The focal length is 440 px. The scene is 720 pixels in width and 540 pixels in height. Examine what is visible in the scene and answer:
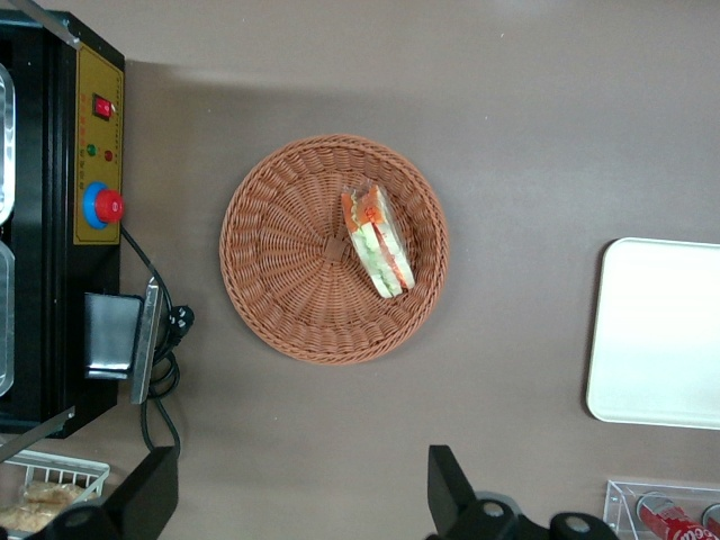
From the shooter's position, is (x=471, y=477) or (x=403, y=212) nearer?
(x=403, y=212)

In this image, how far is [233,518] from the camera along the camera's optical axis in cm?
62.8

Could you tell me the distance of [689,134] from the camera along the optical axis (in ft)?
2.00

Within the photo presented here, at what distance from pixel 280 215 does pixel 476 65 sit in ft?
1.12

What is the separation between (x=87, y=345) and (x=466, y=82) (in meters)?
0.60

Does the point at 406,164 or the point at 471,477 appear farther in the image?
the point at 471,477

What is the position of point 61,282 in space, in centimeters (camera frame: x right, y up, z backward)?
(-33.3, -0.8, -47.9)

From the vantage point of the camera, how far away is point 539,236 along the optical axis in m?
0.61

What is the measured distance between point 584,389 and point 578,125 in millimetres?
375

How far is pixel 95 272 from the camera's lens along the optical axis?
537 millimetres

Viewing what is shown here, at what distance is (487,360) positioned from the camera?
621 mm

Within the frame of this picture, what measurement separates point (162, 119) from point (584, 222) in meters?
0.61

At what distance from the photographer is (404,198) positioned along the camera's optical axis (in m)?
0.57

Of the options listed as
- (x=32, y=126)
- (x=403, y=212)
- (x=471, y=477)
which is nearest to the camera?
(x=32, y=126)

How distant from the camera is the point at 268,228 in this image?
0.58 m

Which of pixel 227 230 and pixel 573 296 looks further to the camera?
pixel 573 296

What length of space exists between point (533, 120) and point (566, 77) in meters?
0.07

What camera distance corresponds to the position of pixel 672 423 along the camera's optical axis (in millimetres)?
625

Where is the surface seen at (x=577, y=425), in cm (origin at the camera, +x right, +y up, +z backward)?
(30.9, -21.6, -62.5)

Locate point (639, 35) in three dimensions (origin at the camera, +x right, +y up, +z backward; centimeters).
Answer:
(38.3, 33.3, -60.1)

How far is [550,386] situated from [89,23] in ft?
2.68

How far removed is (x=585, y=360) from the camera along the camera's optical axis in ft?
2.04

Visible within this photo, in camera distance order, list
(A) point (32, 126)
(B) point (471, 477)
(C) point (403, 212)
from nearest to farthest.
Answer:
(A) point (32, 126)
(C) point (403, 212)
(B) point (471, 477)
